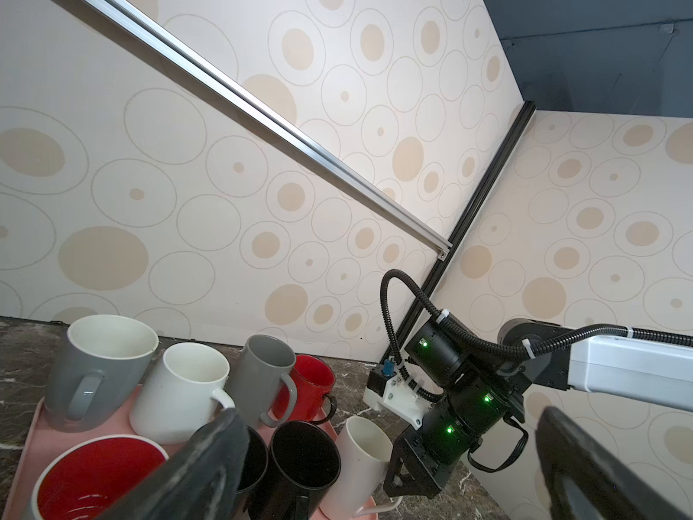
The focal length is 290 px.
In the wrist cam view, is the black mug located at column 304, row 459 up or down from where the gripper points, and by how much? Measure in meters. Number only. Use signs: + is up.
-0.30
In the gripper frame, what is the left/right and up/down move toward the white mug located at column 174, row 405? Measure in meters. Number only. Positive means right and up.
-0.26, -0.22
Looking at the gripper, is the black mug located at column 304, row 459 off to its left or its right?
left
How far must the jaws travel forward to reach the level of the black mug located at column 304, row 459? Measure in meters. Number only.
0.17
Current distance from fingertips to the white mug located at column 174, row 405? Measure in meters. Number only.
0.38
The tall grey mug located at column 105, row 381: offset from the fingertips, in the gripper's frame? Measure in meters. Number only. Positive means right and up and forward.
-0.30, -0.16, 0.16
